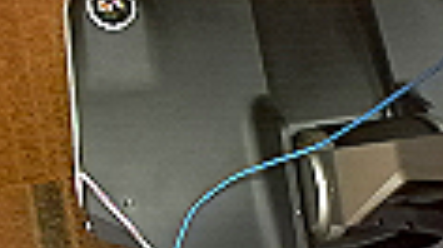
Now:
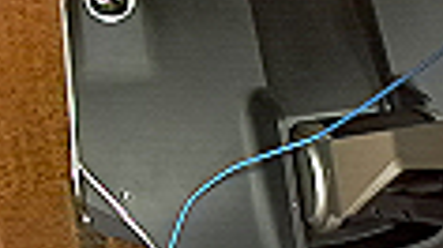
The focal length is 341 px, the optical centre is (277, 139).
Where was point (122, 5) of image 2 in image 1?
moved
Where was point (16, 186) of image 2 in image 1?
out of view
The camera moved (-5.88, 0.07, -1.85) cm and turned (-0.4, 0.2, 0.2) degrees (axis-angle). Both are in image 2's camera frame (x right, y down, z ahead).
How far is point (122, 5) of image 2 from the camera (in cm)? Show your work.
Match in image 1: it moved, so can't triangulate
Estimated depth ≈ 40.2 cm
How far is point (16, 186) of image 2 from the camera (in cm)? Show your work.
Match in image 1: out of view, so can't triangulate
Estimated depth ≈ 61.9 cm
